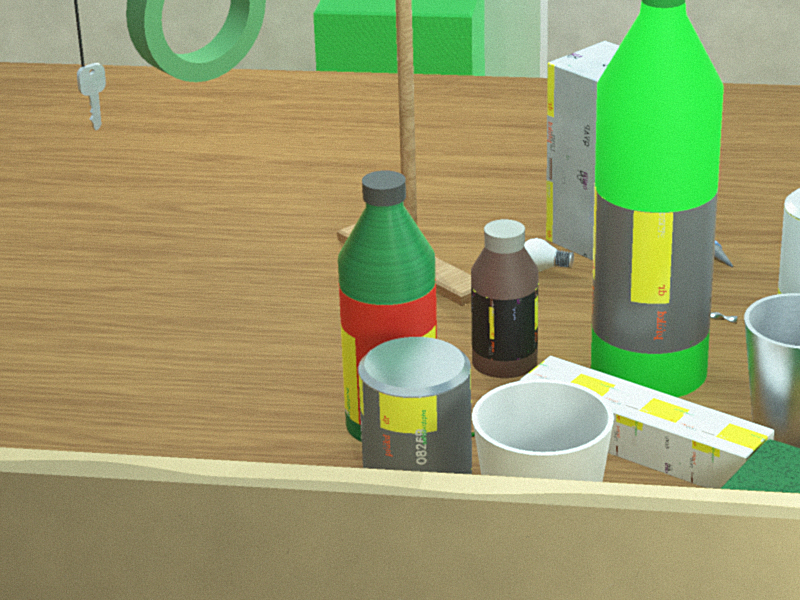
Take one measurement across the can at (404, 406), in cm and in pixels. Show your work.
True size ≈ 7.2 cm
Edge pixels: (360, 406), (470, 406)
Apparent size = 470 − 360 = 110 px
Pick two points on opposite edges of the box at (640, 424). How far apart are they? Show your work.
True size ≈ 5.3 cm
Edge pixels: (629, 460), (652, 390)
Apparent size = √((652 − 629)² + (460 − 390)²) = 74 px
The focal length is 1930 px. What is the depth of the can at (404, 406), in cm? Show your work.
Depth = focal length × true size / apparent size = 1930 × 7.2 / 110 = 126.3 cm
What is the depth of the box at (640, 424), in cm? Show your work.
Depth = focal length × true size / apparent size = 1930 × 5.3 / 74 = 138.2 cm
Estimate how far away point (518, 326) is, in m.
1.443
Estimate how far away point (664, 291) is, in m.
1.385
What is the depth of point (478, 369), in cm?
147.2
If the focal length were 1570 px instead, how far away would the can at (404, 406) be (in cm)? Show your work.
Depth = focal length × true size / apparent size = 1570 × 7.2 / 110 = 102.8 cm
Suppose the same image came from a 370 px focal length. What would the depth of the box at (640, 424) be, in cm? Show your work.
Depth = focal length × true size / apparent size = 370 × 5.3 / 74 = 26.5 cm
